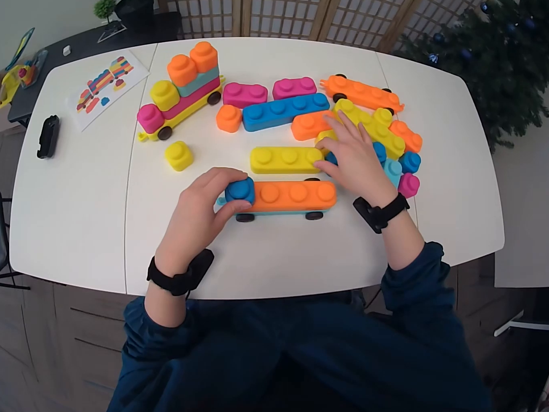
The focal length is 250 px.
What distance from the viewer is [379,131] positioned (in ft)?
1.533

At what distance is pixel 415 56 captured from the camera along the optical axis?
3.076 feet

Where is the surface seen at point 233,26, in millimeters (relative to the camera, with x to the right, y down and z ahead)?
(-202, -895, 993)

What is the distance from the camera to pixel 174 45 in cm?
49.4

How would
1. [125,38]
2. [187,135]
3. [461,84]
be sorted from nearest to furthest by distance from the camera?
1. [187,135]
2. [461,84]
3. [125,38]

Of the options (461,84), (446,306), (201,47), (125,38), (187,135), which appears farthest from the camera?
(125,38)

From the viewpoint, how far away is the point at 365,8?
859 mm

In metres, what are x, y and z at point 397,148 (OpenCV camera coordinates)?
(0.258, -0.116, 0.465)

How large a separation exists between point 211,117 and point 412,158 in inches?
16.79

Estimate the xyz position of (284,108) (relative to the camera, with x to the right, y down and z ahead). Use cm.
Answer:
(2.0, -18.3, 44.4)

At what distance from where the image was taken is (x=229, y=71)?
1.552 ft

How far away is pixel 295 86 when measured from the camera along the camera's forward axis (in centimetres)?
46.0

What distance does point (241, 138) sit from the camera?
0.466 meters

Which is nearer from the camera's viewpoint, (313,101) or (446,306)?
(446,306)

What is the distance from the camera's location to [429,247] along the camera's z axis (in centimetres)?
33.9

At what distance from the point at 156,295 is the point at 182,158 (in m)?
0.239

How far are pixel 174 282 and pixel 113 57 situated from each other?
58.2 cm

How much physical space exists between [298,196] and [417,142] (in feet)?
1.066

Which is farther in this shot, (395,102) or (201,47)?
(395,102)

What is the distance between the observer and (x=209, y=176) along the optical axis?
1.026 feet

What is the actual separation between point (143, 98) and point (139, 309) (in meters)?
0.430

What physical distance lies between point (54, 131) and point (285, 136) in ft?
1.769

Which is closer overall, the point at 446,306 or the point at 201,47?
the point at 446,306
